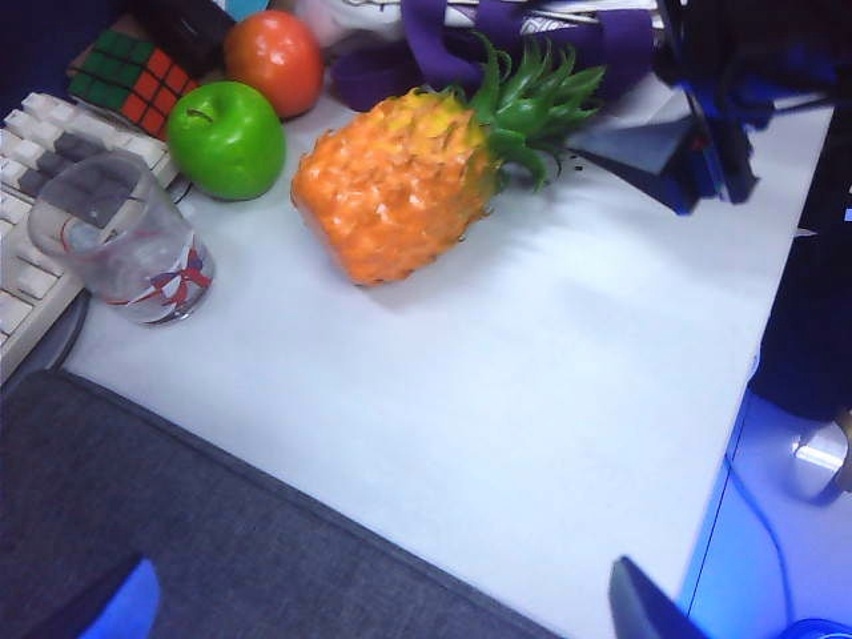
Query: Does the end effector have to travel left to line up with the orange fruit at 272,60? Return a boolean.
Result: True
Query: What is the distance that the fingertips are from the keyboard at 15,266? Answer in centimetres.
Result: 41.9 cm
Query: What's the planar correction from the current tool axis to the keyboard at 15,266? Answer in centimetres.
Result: 27.5 cm to the left, then 8.5 cm down
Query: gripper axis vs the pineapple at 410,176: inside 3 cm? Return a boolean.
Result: True
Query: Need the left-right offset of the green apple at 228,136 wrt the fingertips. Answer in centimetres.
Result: 13.6 cm to the left
